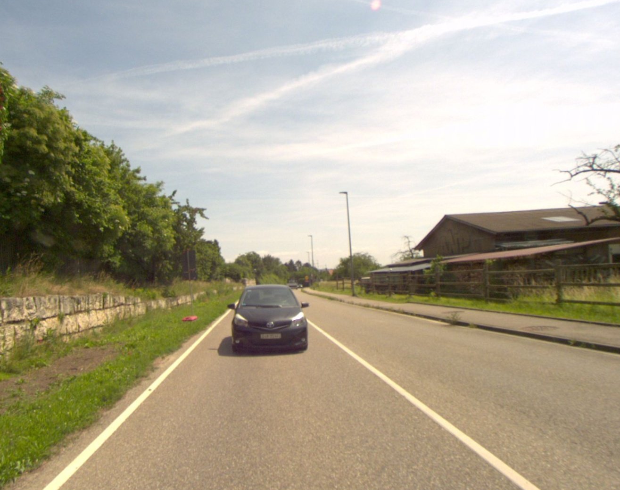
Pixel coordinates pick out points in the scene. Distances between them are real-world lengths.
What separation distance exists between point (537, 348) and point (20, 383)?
1056 cm

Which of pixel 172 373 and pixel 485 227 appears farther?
pixel 485 227

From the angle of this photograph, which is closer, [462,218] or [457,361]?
[457,361]

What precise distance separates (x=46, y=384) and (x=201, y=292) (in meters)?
29.5

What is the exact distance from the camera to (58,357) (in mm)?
9001

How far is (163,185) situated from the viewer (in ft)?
75.8

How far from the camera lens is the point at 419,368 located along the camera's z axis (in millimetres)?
7893

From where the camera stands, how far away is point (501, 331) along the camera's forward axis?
461 inches

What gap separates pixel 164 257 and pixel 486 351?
62.0ft

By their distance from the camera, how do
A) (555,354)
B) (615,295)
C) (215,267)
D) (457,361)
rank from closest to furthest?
(457,361)
(555,354)
(615,295)
(215,267)

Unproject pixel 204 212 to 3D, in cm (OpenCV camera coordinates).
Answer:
(-671, -194, 2617)

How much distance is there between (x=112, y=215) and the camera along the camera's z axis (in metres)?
15.1

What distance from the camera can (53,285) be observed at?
446 inches

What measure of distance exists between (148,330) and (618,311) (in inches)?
540

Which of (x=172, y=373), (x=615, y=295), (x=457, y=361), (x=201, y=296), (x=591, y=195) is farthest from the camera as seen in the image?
(x=201, y=296)

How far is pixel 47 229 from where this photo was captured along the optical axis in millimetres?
11849

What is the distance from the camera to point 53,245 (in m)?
12.2

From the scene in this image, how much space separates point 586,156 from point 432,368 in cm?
2079

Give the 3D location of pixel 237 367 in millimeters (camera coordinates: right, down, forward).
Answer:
(-1457, 2397, 8076)

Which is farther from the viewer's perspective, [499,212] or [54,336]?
[499,212]

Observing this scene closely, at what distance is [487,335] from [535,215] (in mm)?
30775

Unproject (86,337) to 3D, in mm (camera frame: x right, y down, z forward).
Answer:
(-6270, 2557, 11080)

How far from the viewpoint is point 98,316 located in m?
12.7
